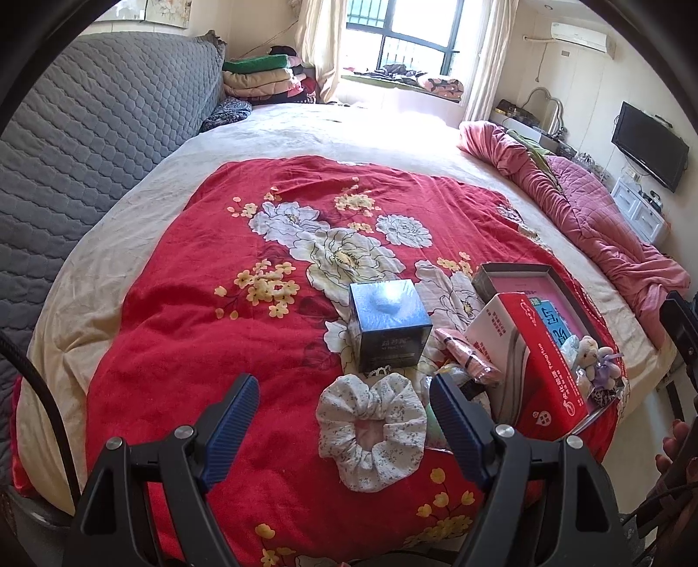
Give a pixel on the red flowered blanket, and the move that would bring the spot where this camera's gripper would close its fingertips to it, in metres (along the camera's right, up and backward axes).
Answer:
[183, 314], offset (-0.206, 0.023, -0.165)

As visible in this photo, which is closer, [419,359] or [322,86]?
[419,359]

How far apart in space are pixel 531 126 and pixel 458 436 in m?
3.593

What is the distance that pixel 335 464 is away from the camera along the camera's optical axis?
0.218 metres

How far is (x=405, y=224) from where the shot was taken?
50.1 cm

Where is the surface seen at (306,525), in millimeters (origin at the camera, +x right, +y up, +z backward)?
(-36, -197, -177)

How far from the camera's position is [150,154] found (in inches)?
23.63

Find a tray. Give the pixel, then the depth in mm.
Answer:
[515,273], 428 mm

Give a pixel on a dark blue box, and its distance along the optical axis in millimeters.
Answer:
(388,325), 258 millimeters

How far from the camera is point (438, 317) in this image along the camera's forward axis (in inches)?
13.53

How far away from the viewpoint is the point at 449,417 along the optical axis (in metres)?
0.091

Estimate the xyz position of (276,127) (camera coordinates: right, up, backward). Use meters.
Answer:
(-0.287, 0.732, -0.902)

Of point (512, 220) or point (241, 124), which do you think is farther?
point (241, 124)

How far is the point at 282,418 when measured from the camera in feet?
0.806

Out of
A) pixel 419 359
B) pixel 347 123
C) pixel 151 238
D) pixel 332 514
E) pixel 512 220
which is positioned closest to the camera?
pixel 332 514

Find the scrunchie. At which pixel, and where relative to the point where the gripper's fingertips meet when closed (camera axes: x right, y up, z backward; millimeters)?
(372,430), offset (23, -75, -86)

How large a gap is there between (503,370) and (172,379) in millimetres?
356

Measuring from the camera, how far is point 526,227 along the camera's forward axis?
60.4 cm

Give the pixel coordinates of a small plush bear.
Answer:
(589, 353)

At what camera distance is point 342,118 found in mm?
1121

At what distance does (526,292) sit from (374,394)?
377 millimetres

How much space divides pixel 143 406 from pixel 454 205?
0.706 m

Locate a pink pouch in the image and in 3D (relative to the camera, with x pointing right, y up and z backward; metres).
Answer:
(467, 360), at (0.126, -0.058, -0.255)
